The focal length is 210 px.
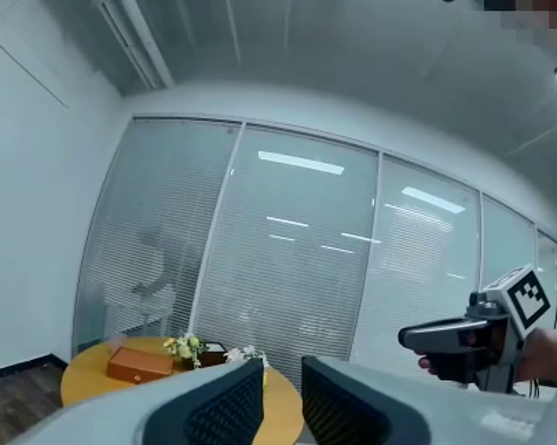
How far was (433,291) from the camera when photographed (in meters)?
1.348

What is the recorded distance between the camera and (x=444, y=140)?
176.6cm

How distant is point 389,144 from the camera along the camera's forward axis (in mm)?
1699

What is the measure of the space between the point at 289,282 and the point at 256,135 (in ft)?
3.933

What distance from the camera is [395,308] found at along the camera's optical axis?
131.2 cm

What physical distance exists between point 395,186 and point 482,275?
119.2 centimetres

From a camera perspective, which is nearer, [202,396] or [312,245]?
[202,396]

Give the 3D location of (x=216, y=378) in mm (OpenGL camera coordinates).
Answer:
(-27, -65, -71)

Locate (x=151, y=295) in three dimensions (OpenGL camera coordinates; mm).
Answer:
(-955, -520, -1358)

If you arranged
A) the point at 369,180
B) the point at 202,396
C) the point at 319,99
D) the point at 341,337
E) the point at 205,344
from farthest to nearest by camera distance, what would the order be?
1. the point at 319,99
2. the point at 369,180
3. the point at 341,337
4. the point at 205,344
5. the point at 202,396

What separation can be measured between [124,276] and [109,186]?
835mm

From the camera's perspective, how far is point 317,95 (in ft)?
5.944

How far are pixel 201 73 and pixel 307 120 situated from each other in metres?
1.228

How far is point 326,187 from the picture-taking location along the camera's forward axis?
156.5 cm

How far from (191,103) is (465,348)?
2.295 meters

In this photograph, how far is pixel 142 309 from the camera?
1333 millimetres

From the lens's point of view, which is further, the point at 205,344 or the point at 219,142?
the point at 219,142

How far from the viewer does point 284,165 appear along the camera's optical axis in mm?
1609

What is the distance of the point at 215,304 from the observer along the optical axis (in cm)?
132.9

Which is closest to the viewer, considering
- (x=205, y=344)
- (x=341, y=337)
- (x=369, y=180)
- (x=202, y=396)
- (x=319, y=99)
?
(x=202, y=396)

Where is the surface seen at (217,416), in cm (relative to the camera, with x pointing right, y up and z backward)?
(-2.4, -7.1, -5.6)

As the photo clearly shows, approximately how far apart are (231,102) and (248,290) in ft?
5.331

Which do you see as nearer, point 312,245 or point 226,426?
point 226,426
